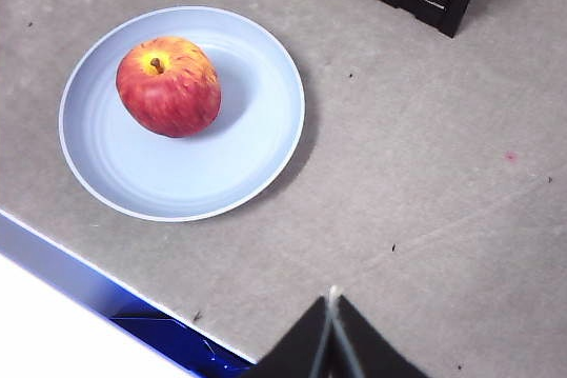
If the hand sits mid-frame, which side of it, left or right, has less room to spare because of the apple? left
Which would take more wrapping paper to cover completely, the blue plate at (x=150, y=176) or the apple? the blue plate
Which one could be packed into the other's tight-fitting case, the apple or the blue plate at (x=150, y=176)? the apple
Which half of the picture would contain the apple, left or right, after a flip that keeps the left and right edges where they are? left
